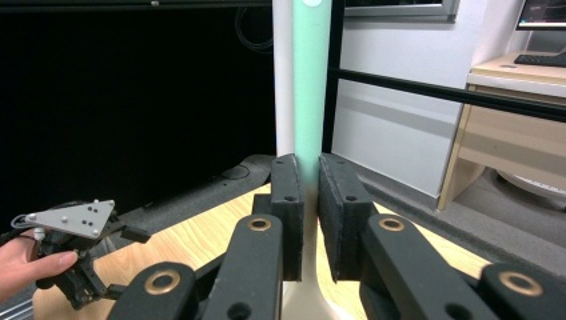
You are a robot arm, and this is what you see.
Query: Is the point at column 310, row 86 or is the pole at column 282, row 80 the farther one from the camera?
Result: The pole.
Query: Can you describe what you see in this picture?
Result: My black gripper jaws are closed around an upright mint green, handle-like object above a wooden table, while a person's hand holds another black gripper device on the left.
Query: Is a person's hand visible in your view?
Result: Yes, a hand is visible on the left.
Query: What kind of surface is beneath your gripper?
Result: A light wooden tabletop.
